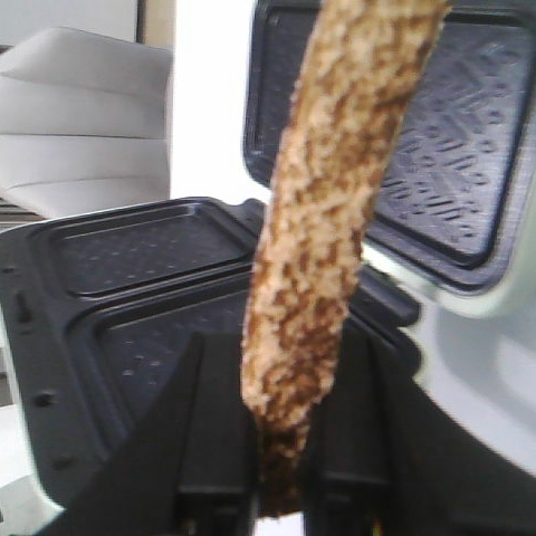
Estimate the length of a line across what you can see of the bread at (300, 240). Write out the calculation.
Physical span: about 1.5 cm
Edges: (263, 229), (360, 258)
Span in the image = sqrt((360 - 263)^2 + (258 - 229)^2) = 101 px
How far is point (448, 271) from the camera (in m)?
0.257
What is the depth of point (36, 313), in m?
0.263
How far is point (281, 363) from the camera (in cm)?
8.6
